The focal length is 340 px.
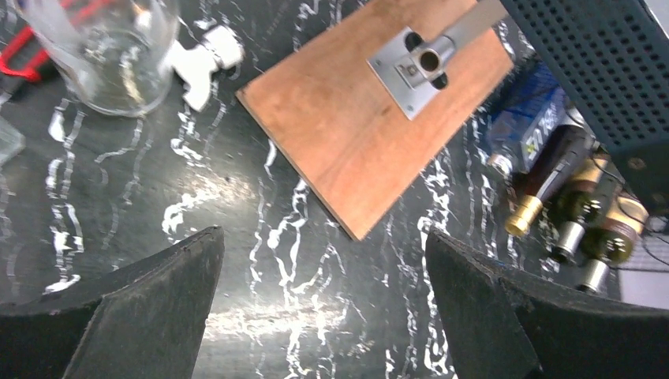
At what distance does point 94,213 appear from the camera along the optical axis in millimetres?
308

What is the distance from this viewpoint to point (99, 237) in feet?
1.010

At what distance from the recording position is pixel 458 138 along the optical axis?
1.734 ft

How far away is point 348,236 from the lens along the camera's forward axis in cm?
42.3

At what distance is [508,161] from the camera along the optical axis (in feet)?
1.550

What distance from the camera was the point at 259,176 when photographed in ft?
1.249

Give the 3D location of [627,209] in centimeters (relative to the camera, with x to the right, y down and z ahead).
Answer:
(53.0, 3.0, 59.6)

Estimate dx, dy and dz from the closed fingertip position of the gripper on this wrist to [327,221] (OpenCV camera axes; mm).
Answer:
(2, 17, 263)

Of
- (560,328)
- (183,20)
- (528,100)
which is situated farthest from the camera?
(528,100)

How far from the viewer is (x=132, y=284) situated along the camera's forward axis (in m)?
0.082

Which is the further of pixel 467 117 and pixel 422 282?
pixel 467 117

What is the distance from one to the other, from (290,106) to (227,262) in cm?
18.6

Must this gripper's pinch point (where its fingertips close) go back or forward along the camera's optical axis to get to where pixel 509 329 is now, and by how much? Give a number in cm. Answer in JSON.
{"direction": "back", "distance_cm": 6.9}

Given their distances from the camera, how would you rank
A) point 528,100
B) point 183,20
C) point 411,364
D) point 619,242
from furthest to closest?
point 619,242
point 528,100
point 411,364
point 183,20

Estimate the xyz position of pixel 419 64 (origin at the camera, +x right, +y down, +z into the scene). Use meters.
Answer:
(0.116, -0.163, 0.432)

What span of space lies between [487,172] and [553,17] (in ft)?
1.392

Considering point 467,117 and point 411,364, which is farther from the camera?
point 467,117

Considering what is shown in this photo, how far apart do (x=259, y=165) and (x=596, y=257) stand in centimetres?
59.0

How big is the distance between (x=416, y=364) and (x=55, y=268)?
1.379 ft

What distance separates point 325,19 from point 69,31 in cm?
30.5

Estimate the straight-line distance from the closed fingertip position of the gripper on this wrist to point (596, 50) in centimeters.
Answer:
14.8

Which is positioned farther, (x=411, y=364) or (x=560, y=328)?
(x=411, y=364)

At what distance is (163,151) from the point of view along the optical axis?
33.9 cm

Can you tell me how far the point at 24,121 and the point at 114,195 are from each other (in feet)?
0.305

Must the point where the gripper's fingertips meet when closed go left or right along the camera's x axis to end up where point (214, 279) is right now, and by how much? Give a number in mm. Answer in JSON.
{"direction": "left", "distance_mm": 44}

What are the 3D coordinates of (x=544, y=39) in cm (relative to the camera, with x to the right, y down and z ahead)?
(10.7, -7.6, 16.6)

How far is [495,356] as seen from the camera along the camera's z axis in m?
0.087
